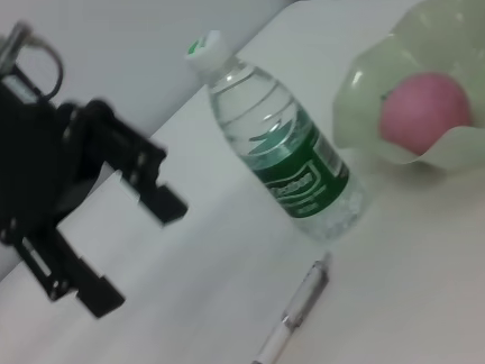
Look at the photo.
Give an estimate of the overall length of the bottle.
18.1 cm
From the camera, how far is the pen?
46.2 cm
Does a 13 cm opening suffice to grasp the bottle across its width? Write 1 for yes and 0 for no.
1
